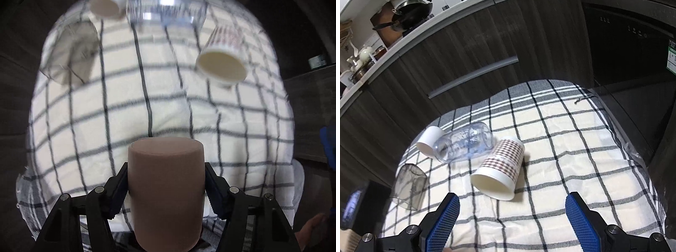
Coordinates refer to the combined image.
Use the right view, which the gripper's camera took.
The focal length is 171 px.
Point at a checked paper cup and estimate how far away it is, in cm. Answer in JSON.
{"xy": [498, 167], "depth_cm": 24.1}
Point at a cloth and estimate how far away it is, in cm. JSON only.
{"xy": [537, 231], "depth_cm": 22.2}
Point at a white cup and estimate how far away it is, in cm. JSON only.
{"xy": [429, 138], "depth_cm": 37.4}
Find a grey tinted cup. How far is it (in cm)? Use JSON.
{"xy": [409, 186], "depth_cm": 31.0}
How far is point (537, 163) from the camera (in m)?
0.298
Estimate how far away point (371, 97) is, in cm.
83.4
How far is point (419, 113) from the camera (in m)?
1.022
